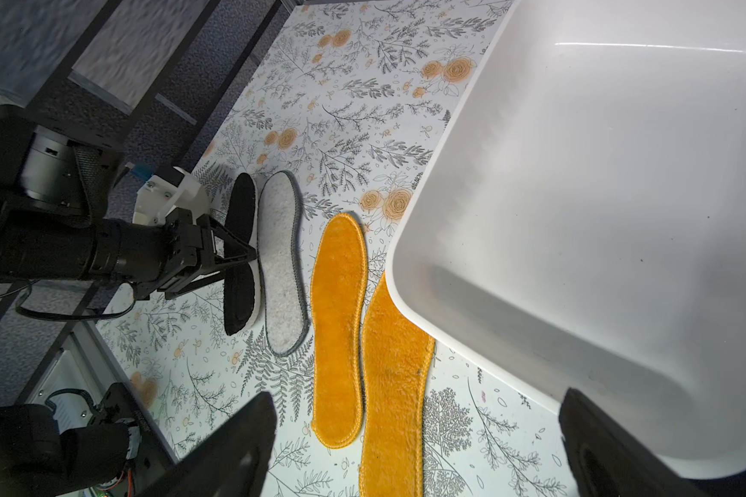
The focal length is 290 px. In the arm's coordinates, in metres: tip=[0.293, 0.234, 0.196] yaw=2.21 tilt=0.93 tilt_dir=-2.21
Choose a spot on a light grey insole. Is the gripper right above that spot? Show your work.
Light grey insole: at (280, 210)
Going straight down, the gripper lands at: (492, 390)
Error right in the picture: about -0.277 m
Error up in the picture: about 0.213 m
Picture right, in the arm's axes = (cos(yaw), sin(yaw)) = (cos(2.21), sin(2.21)) = (-0.597, 0.803)
Picture up, in the arm's axes = (-sin(yaw), cos(yaw)) = (-0.803, -0.597)
Move = error right * picture right + error up * picture up = -0.277 * (-0.597, 0.803) + 0.213 * (-0.803, -0.597) = (-0.006, -0.350) m
Target = tip + move = (0.293, 0.234) + (-0.006, -0.350) = (0.287, -0.116) m
Length of the move = sqrt((-0.006)^2 + (-0.350)^2) = 0.350 m
Lined up (within 0.02 m)? 0.350 >= 0.02, so no
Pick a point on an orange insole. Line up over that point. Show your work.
Orange insole: at (341, 266)
Going straight down, the gripper lands at: (492, 390)
Error right in the picture: about -0.164 m
Error up in the picture: about 0.122 m
Picture right, in the arm's axes = (cos(yaw), sin(yaw)) = (cos(2.21), sin(2.21)) = (-0.597, 0.803)
Picture up, in the arm's axes = (-sin(yaw), cos(yaw)) = (-0.803, -0.597)
Move = error right * picture right + error up * picture up = -0.164 * (-0.597, 0.803) + 0.122 * (-0.803, -0.597) = (0.000, -0.205) m
Target = tip + move = (0.293, 0.234) + (0.000, -0.205) = (0.293, 0.029) m
Length of the move = sqrt(0.000^2 + (-0.205)^2) = 0.205 m
Lined up to begin with (within 0.02 m)? 0.205 >= 0.02, so no
